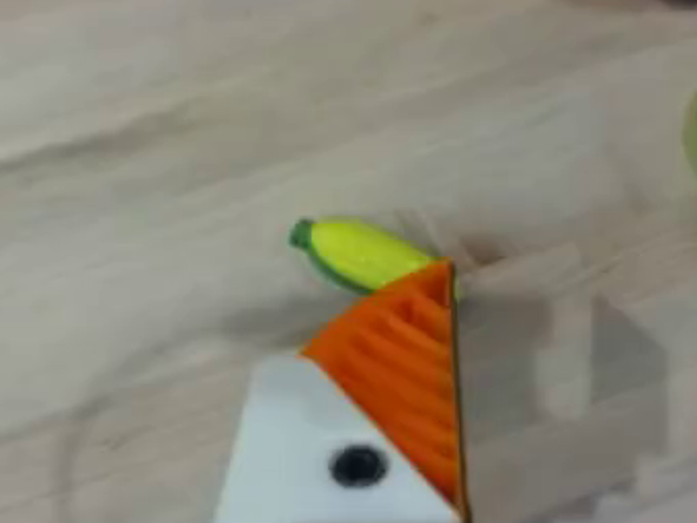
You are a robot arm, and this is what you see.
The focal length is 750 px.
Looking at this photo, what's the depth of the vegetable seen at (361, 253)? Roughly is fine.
~0.40m
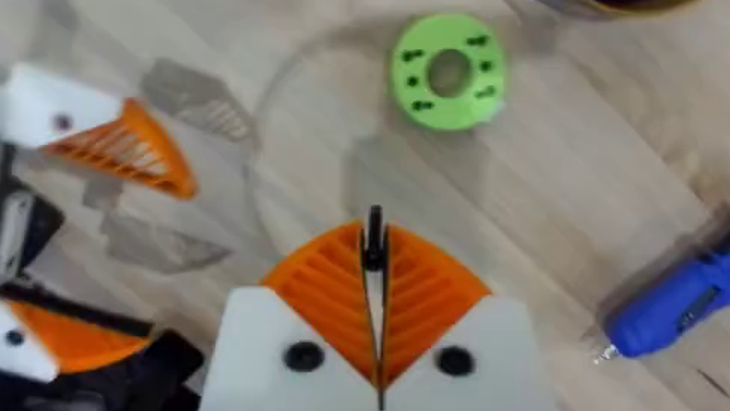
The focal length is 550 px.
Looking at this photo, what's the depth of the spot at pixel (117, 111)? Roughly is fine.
~0.27m
